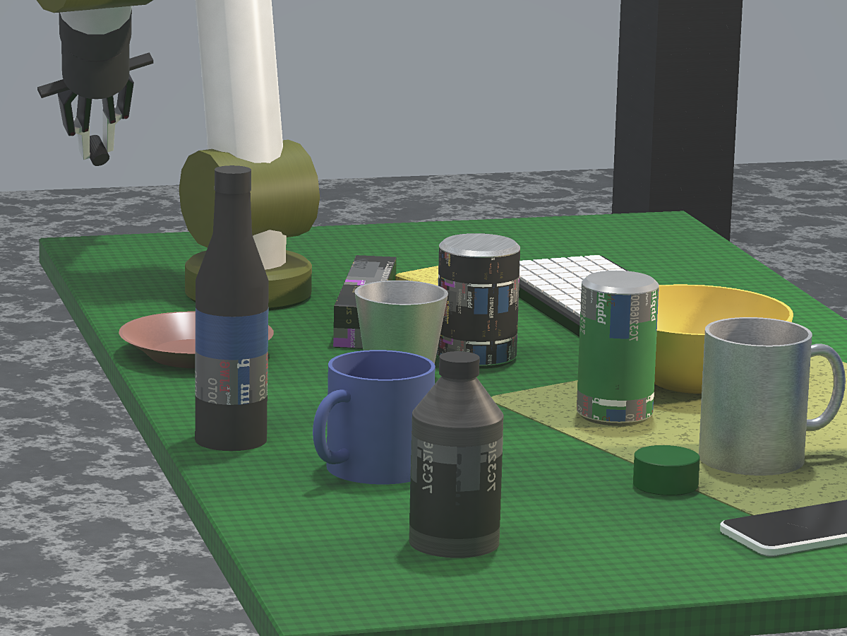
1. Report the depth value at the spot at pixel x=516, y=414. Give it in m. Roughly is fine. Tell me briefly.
Estimated at 2.6 meters.
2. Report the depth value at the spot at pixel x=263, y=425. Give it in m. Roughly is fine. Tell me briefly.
Estimated at 2.5 meters.
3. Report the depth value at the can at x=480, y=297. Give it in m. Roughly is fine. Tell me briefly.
Estimated at 2.7 meters.
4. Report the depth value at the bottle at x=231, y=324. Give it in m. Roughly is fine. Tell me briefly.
Estimated at 2.4 meters.
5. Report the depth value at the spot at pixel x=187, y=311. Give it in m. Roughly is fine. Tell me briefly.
Estimated at 2.9 meters.
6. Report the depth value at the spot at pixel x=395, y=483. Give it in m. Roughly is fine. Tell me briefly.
Estimated at 2.4 meters.
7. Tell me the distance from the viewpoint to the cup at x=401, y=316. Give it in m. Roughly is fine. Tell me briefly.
I'd say 2.6 meters.
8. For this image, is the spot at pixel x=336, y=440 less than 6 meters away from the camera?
Yes
